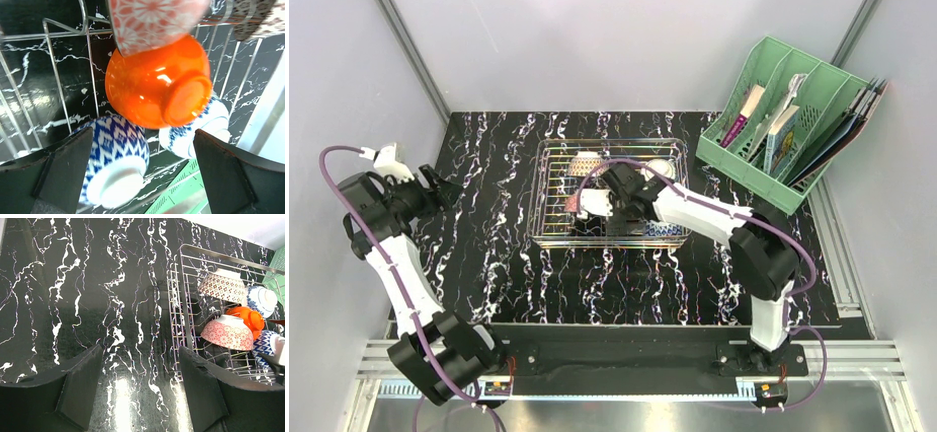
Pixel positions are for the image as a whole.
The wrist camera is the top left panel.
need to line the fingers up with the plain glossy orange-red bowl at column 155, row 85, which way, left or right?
right
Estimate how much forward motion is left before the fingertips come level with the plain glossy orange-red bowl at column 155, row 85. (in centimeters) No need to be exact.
2
